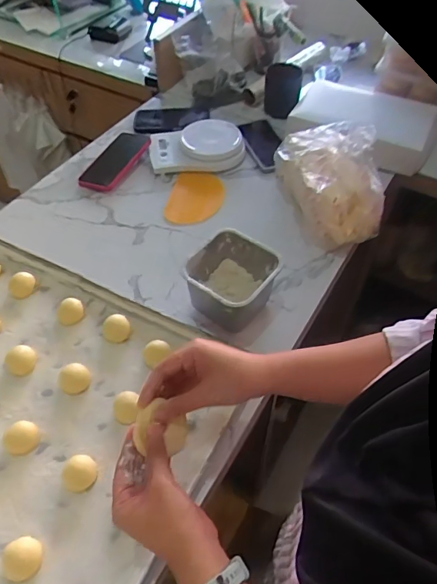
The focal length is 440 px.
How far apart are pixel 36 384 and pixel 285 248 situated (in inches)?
17.16

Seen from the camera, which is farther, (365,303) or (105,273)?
(365,303)

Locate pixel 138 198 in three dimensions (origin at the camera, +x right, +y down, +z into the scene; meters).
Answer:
(-0.150, -0.176, 0.836)

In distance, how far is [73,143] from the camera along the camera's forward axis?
55.91 inches

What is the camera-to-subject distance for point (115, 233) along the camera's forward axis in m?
0.78

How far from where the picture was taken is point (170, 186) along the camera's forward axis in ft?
2.79

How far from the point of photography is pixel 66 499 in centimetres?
52.0

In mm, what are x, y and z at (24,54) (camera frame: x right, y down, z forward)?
(-555, -678, 1272)

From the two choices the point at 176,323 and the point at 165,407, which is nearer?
the point at 165,407

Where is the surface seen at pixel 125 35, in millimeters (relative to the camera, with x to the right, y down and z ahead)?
(-252, -690, 1201)

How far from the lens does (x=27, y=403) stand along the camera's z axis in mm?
594

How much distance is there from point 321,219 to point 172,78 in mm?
611

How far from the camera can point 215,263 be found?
0.69 meters

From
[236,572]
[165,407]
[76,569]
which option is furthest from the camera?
[76,569]

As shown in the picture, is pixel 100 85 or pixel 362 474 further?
pixel 100 85

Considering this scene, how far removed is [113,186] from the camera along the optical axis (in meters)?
0.85

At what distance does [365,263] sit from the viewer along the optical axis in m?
1.11

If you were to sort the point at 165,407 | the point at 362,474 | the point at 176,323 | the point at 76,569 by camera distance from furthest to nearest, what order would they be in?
the point at 176,323, the point at 76,569, the point at 165,407, the point at 362,474

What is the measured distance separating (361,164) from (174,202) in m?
0.33

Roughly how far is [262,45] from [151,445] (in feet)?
3.00

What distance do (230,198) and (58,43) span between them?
84.2cm

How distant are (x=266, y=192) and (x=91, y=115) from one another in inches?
28.17

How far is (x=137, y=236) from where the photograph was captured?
2.558 ft
